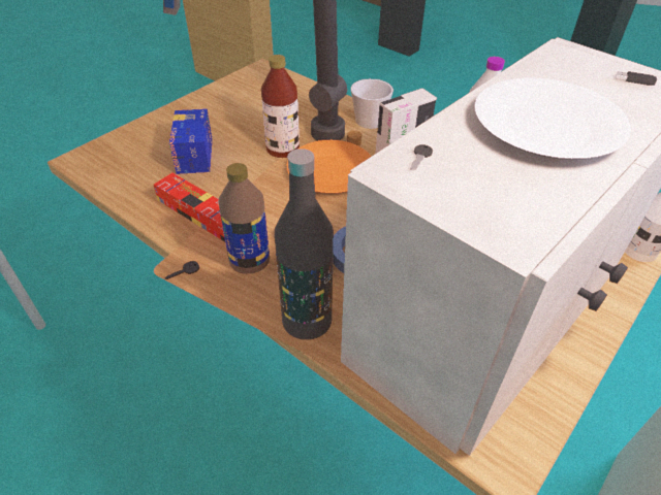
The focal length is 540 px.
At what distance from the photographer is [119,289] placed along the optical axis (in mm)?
1755

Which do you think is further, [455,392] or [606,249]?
[606,249]

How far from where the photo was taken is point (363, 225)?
559mm

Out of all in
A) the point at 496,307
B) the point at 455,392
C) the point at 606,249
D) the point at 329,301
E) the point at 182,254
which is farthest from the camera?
the point at 182,254

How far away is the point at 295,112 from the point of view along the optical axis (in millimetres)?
1062

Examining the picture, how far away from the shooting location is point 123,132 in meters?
1.178

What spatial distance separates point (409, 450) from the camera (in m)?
1.382

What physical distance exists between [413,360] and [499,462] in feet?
0.592

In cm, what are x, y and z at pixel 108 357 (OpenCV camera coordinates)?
(-64.6, 32.1, 157.1)

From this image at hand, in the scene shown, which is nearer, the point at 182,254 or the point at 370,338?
the point at 370,338

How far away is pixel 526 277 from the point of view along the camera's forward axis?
441 mm

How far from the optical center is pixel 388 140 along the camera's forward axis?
94.3 centimetres

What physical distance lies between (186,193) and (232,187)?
8.62 inches

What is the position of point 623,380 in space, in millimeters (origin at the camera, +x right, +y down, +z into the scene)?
(833, 377, 1532)

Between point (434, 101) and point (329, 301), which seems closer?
point (329, 301)

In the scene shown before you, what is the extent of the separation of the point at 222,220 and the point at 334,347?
0.255 m

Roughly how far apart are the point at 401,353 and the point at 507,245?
0.743ft

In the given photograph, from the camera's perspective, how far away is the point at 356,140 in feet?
3.720

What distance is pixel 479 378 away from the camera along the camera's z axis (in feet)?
1.823

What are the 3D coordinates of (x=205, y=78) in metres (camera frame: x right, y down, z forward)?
(-0.641, -0.863, 2.751)

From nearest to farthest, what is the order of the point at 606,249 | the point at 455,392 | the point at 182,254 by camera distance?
the point at 455,392, the point at 606,249, the point at 182,254

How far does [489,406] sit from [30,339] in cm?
148.7

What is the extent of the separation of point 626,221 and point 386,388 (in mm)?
362
